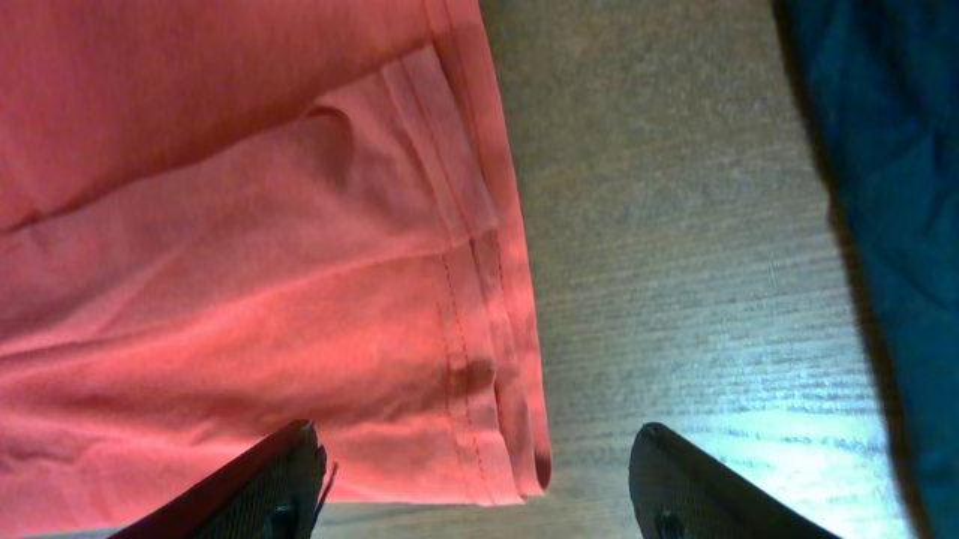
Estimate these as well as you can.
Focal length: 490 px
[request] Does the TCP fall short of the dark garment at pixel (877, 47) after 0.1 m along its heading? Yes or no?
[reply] no
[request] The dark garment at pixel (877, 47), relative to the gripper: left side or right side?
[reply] right
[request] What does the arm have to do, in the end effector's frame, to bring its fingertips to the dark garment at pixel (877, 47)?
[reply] right by 0.096 m / up by 0.071 m / forward by 0.055 m
